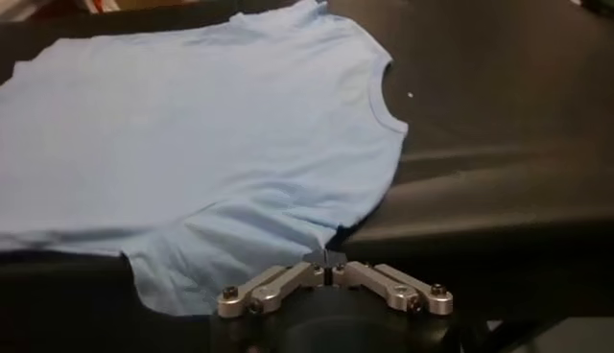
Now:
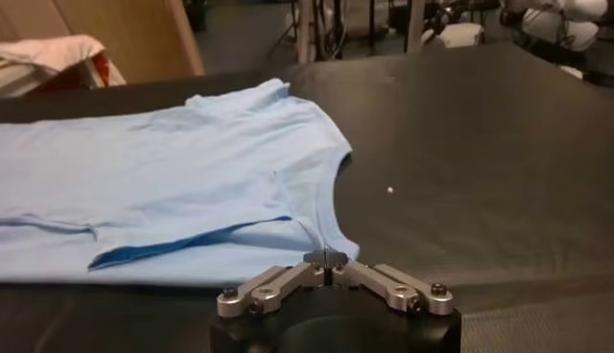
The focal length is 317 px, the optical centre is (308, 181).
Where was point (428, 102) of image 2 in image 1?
[439, 23]
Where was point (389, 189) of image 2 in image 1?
[409, 94]
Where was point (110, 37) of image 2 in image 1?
out of view
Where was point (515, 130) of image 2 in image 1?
[513, 48]
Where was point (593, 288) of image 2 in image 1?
[556, 155]
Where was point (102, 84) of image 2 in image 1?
[95, 10]
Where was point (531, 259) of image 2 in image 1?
[517, 139]
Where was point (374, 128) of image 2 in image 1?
[393, 46]
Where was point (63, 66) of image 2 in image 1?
out of view
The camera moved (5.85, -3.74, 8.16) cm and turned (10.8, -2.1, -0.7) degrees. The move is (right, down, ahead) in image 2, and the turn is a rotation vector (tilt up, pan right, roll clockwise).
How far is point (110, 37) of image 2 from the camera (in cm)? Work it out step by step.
In image 1: out of view, so can't triangulate
Depth ≈ 166.9 cm
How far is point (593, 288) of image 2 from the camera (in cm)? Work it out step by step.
In image 1: (556, 155)
Lens distortion: small
Corrected for the turn = (556, 155) rotated by (-10.8, 2.1, 0.7) degrees = (576, 218)
Parallax in y = 218 - 288 = -70 px
Pixels from centre = 218 - 181 = 37 px
Depth = (focal length × move down - pixels from centre × move ahead) / parallax = (317 × (-3.74) - 37 × 8.16) / (-70) = (-1185.58 - 301.92) / (-70) = -1487.5 / (-70) = 21.2 cm
